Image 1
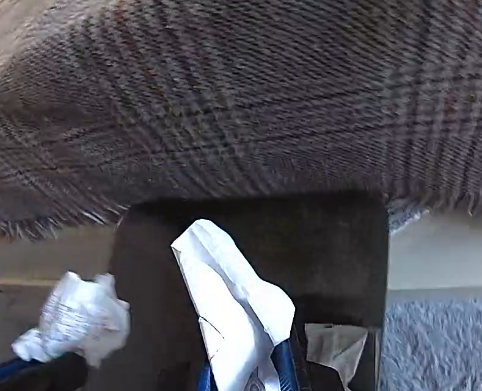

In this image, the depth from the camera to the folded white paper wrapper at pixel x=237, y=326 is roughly 4.0 inches.
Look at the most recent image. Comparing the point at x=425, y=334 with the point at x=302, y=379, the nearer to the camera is the point at x=302, y=379.
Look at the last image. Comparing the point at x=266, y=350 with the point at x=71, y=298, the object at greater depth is the point at x=71, y=298.
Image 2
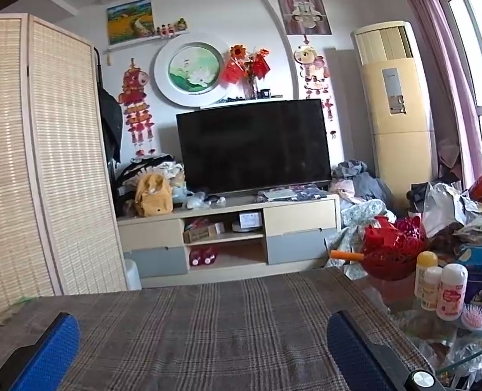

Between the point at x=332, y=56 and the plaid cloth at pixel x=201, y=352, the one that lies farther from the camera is the point at x=332, y=56.
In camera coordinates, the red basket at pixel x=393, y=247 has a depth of 27.9 inches.
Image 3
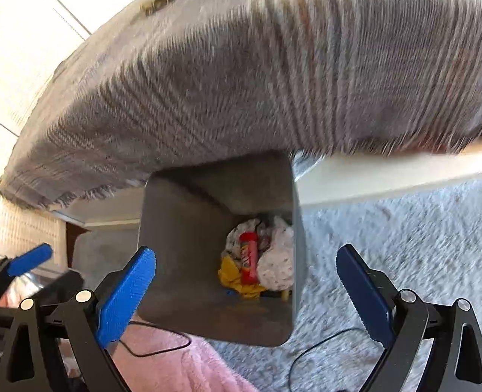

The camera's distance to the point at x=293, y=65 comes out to 4.8 inches.
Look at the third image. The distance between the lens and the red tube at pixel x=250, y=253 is 15.2 inches.
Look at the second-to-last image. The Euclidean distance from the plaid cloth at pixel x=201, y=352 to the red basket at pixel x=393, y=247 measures 20.8 inches.
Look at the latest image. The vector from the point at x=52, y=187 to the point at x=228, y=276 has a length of 13.8 inches.
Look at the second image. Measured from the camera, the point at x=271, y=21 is 89.5 inches away.
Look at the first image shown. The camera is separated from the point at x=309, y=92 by 5.7 inches.
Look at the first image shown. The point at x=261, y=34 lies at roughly 4.9 inches from the camera.
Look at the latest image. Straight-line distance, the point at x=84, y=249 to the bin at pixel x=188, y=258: 21.6 inches.
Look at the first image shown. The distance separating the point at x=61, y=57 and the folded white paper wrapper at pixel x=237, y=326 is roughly 5.1 inches.
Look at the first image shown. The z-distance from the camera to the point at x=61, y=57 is 5.6 inches.
